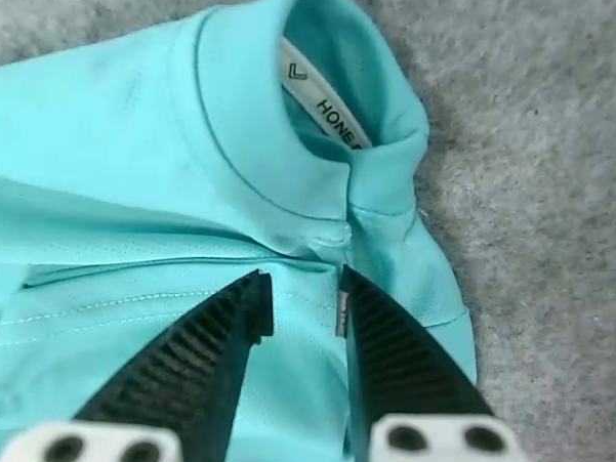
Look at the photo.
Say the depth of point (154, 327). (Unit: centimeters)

13.9cm.

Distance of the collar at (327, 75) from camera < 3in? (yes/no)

No.

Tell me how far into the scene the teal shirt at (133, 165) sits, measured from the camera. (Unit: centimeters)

11.4cm.

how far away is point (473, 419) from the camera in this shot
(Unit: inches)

3.2in.

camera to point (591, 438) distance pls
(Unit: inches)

7.7in.

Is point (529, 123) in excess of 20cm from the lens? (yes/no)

No.

